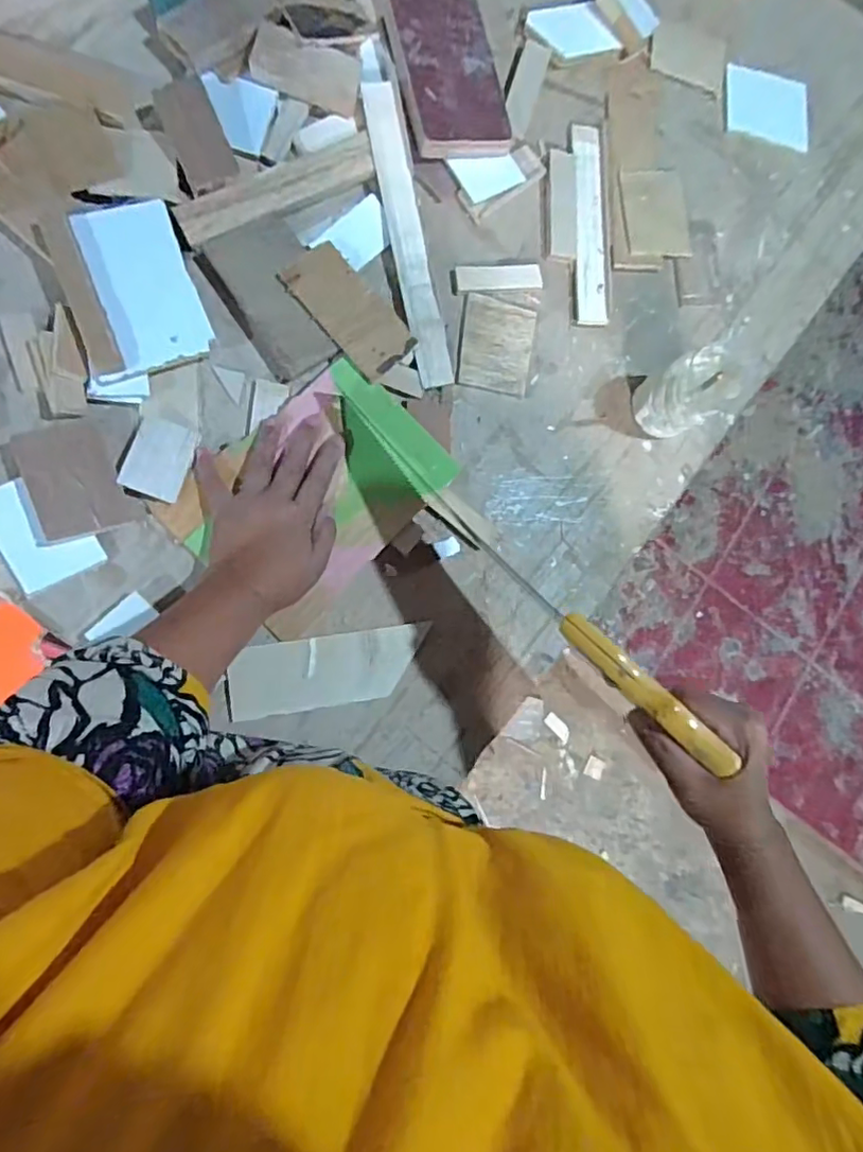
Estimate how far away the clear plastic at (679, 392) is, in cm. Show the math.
Endpoints: (636, 424), (736, 363)
Actual size ~ 11.2 cm
Size in pixels = sqrt((736 - 636)**2 + (424 - 363)**2) = 117 px
Focal length ~ 600 px
Depth = focal length * actual size / size in pixels = 600 * 11.2 / 117 = 57.4 cm
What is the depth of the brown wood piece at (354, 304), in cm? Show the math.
Endpoints: (300, 257), (397, 362)
Actual size ~ 12.6 cm
Size in pixels = sqrt((397 - 300)**2 + (362 - 257)**2) = 143 px
Depth = focal length * actual size / size in pixels = 600 * 12.6 / 143 = 52.9 cm
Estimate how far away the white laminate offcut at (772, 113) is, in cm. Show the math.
Endpoints: (728, 64), (806, 152)
Actual size ~ 12.9 cm
Size in pixels = sqrt((806 - 728)**2 + (152 - 64)**2) = 118 px
Depth = focal length * actual size / size in pixels = 600 * 12.9 / 118 = 65.6 cm
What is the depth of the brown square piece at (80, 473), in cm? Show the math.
Endpoints: (46, 425), (99, 534)
Actual size ~ 9.7 cm
Size in pixels = sqrt((99 - 46)**2 + (534 - 425)**2) = 121 px
Depth = focal length * actual size / size in pixels = 600 * 9.7 / 121 = 48.1 cm
